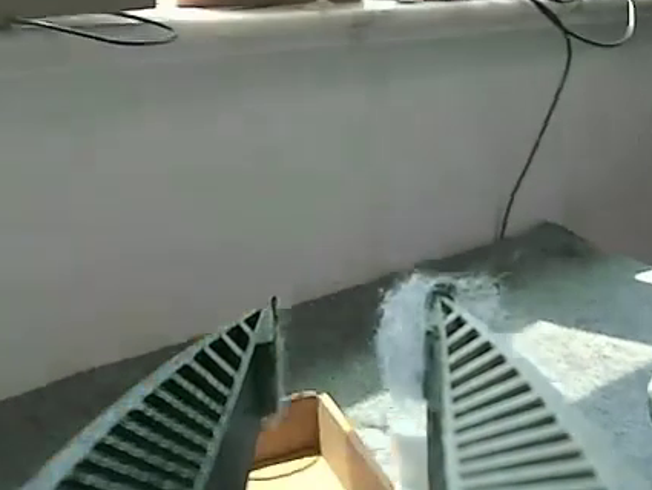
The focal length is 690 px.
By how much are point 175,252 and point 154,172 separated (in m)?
0.073

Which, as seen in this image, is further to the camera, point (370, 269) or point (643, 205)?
point (643, 205)

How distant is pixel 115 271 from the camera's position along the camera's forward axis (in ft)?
1.774

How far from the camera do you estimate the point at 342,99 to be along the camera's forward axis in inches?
23.56

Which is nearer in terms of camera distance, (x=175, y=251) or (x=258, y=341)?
(x=258, y=341)

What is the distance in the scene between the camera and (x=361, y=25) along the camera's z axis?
561 millimetres

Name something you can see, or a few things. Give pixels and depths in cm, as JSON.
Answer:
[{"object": "white wall", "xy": [210, 149], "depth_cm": 54.4}]

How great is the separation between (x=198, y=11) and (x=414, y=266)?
34.1cm

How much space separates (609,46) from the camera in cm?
77.0

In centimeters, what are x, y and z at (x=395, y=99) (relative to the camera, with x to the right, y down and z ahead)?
(6.4, -13.5, 63.3)

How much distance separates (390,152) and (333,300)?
150mm

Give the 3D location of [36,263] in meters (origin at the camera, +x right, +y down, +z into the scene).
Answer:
(-0.211, 0.013, 0.502)

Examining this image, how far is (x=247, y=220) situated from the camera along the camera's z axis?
59.2cm

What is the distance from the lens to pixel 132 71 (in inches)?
18.92

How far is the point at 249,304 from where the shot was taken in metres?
0.626

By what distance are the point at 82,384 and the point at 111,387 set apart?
0.073 ft

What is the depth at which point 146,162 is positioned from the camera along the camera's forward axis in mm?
518

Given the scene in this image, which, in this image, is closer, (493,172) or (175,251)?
(175,251)
